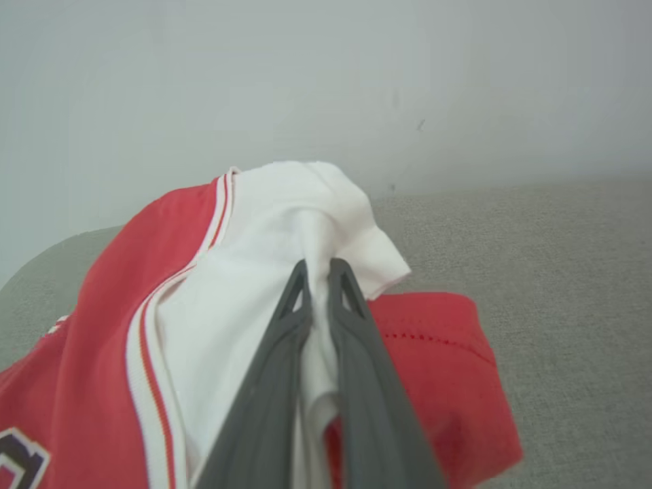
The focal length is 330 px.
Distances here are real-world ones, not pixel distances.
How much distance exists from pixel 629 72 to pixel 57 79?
0.623m

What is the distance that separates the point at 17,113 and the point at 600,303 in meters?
0.558

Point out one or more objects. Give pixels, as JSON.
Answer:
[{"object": "garment", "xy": [106, 327]}]

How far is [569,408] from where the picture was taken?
17.1cm

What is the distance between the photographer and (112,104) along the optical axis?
1.115 feet

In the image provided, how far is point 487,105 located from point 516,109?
0.128ft

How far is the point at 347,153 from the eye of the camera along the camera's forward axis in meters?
0.414

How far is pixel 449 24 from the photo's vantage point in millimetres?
323

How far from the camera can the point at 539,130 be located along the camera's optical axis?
41.7 centimetres

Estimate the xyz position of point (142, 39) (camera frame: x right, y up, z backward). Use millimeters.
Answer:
(-172, 193, -302)

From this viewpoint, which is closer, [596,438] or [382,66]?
[596,438]

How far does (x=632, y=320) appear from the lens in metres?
0.205

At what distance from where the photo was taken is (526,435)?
163mm

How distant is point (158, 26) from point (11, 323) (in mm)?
279

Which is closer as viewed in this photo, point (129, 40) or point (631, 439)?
point (631, 439)

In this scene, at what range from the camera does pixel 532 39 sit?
34.0 cm

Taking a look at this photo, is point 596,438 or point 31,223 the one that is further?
point 31,223

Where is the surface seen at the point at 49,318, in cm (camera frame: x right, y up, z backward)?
(-19.9, -5.4, -22.3)
